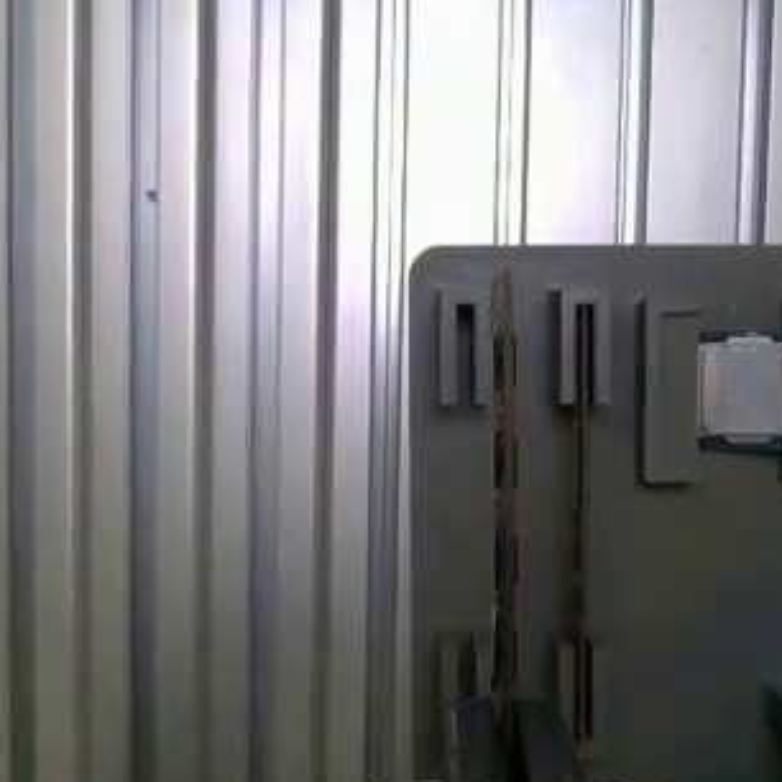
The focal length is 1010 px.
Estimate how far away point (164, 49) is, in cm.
32.1
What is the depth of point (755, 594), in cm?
32.9
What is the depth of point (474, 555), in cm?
32.6
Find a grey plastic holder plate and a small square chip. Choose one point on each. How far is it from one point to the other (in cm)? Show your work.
Grey plastic holder plate: at (739, 571), depth ≈ 32.9 cm
Small square chip: at (750, 374), depth ≈ 31.6 cm
Offset in the image plane ≈ 6.4 cm
Depth offset = 32.9 - 31.6 = 1.3 cm
Total distance = √(offset in the image plane² + depth offset²) = √(6.4² + 1.3²) = 6.5 cm
